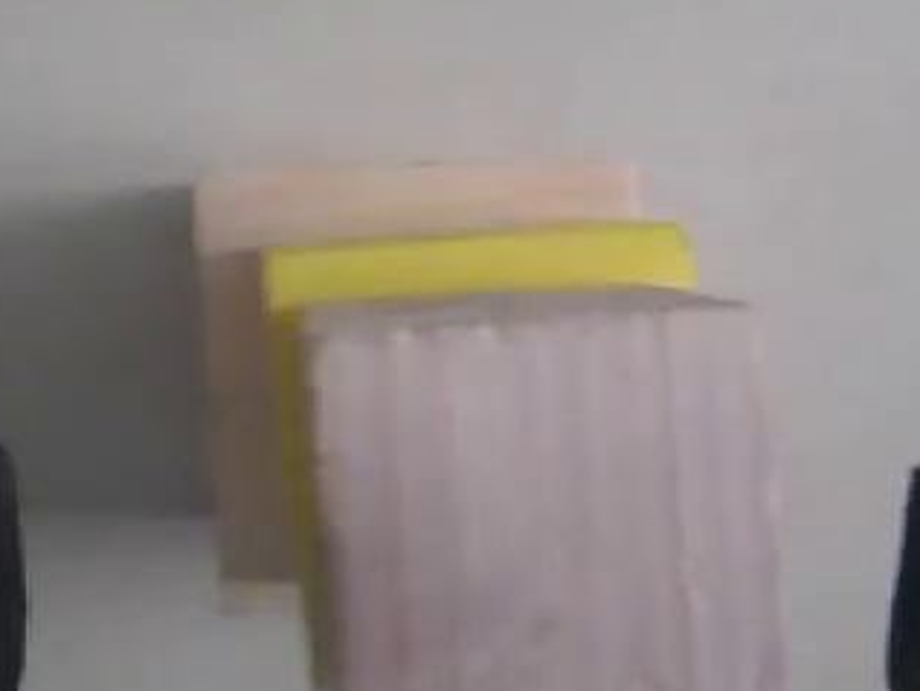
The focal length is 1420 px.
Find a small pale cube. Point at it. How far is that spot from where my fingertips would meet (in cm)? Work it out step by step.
Where the fingertips would meet: at (481, 562), depth ≈ 12.0 cm
Small pale cube: at (547, 465), depth ≈ 14.8 cm
Forward = object depth − fingertip depth = 14.8 − 12.0 = 2.8 cm
Right of the fingertips ≈ 0.7 cm
Down from the fingertips ≈ -0.2 cm
Total distance = √(forward² + right² + down²) = √(2.8² + 0.7² + (-0.2)²) = 2.9 cm
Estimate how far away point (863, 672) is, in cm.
34.7
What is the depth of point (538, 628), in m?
0.149
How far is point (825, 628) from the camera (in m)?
0.346
